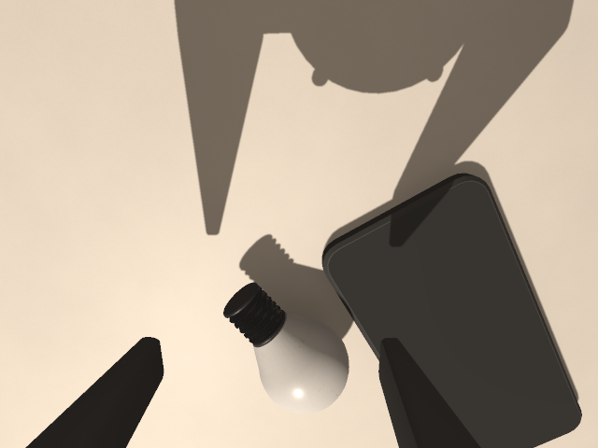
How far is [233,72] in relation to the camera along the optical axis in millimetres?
124

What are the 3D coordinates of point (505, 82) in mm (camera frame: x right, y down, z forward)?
(73, -50, 128)

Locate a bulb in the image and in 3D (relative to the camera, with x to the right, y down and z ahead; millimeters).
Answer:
(291, 352), at (-3, 45, 127)

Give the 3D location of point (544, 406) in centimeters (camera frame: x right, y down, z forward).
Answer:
(11.3, 8.4, 16.6)

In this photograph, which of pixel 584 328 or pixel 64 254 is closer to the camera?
pixel 64 254

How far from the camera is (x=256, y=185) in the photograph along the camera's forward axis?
0.449 feet

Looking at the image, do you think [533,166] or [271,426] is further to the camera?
[271,426]

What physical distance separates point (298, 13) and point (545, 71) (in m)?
0.09

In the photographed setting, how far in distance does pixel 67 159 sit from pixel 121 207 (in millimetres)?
25

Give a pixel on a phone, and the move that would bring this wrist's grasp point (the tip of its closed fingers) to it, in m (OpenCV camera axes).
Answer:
[458,311], offset (0.074, -0.003, 0.041)

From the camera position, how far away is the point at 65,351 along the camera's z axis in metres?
0.16

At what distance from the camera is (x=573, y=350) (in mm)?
167

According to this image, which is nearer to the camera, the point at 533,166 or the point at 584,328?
the point at 533,166

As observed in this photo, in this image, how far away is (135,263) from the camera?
145 millimetres

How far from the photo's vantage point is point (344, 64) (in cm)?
12.4

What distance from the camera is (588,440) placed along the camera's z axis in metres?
0.18

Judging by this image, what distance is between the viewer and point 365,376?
16.7 centimetres

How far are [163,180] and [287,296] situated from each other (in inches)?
2.65

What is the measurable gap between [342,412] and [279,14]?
17.0cm
